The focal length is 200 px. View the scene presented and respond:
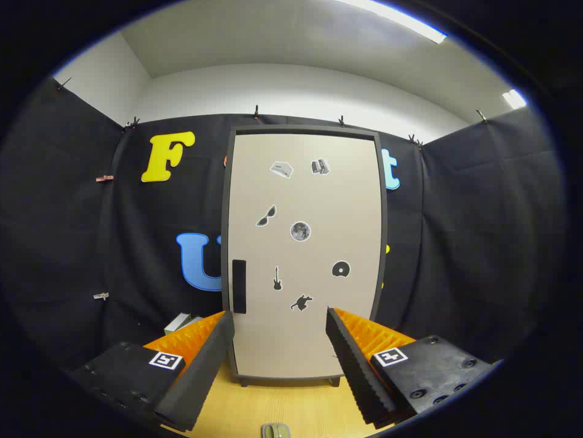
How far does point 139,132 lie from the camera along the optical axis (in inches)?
30.10

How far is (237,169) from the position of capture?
1.410 ft

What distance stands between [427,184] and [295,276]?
1045 millimetres

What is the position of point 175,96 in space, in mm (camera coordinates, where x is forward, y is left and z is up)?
(831, 681, 874)

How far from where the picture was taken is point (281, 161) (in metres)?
0.435

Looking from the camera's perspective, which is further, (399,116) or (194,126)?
(399,116)

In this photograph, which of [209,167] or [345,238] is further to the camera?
[209,167]

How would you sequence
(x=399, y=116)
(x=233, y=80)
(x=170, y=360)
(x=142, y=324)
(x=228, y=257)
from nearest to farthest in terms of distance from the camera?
1. (x=170, y=360)
2. (x=228, y=257)
3. (x=142, y=324)
4. (x=233, y=80)
5. (x=399, y=116)

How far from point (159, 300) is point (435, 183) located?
1644mm

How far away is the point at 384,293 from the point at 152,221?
4.234 feet

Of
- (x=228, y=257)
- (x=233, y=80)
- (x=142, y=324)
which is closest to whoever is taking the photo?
(x=228, y=257)

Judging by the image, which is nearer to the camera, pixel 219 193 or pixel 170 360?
pixel 170 360

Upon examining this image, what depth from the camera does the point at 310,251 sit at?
419mm

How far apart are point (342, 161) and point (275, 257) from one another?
11.49 inches

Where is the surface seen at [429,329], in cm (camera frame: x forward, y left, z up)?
(76.4, -82.1, -71.3)

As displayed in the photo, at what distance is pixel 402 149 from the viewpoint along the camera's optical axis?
1.027 meters

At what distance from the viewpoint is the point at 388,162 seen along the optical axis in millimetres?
997

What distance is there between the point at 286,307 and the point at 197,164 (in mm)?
785

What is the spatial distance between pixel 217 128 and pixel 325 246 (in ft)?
2.761

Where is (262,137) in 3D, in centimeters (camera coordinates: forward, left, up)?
(44.3, 6.8, 22.7)

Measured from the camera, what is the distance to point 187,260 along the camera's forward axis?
0.785 metres

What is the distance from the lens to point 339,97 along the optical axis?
0.999 meters

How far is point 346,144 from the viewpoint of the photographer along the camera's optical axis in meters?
0.445
